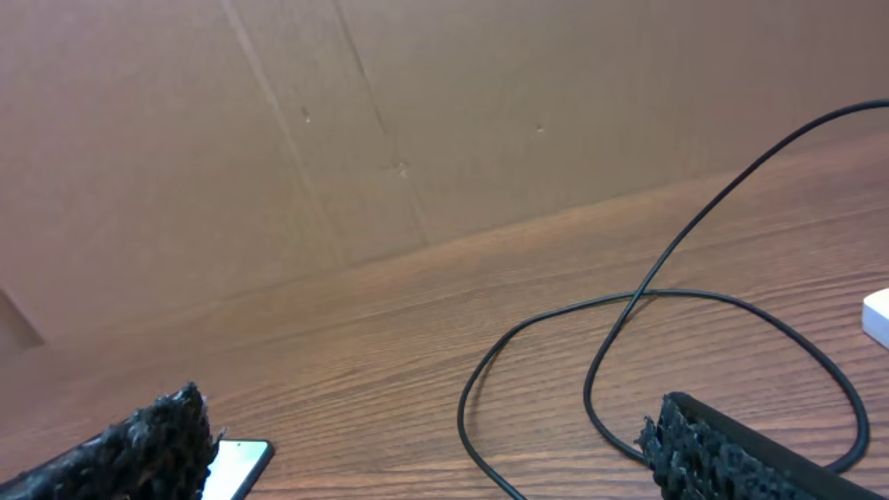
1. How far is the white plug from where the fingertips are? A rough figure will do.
roughly 32 cm
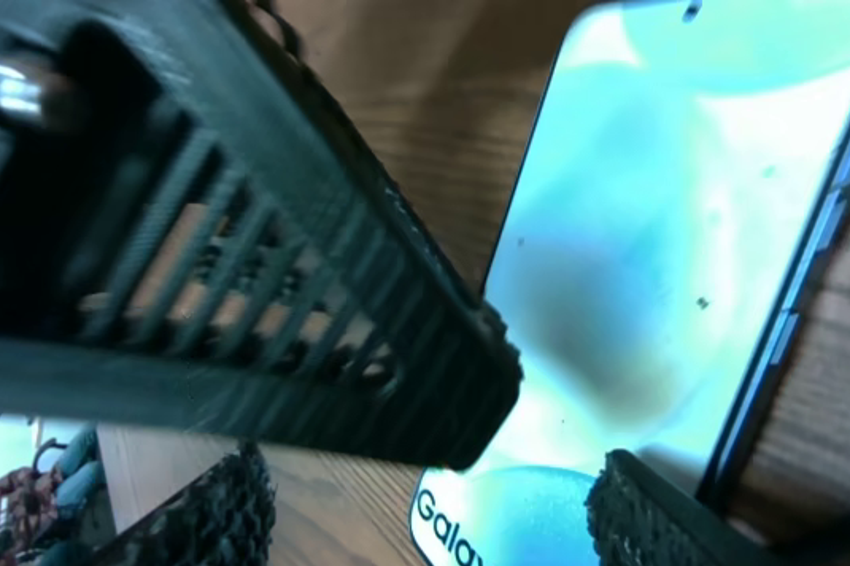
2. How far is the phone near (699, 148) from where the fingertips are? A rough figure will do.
roughly 8 cm
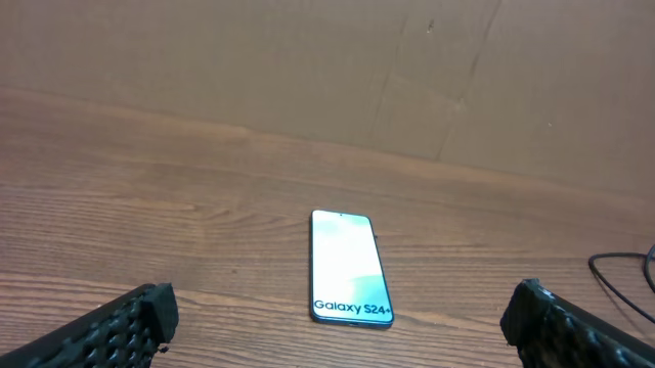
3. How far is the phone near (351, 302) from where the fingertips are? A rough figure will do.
roughly 22 cm
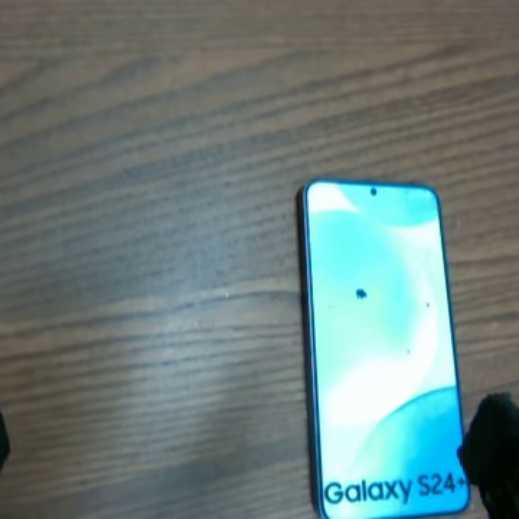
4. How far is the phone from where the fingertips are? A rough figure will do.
roughly 15 cm
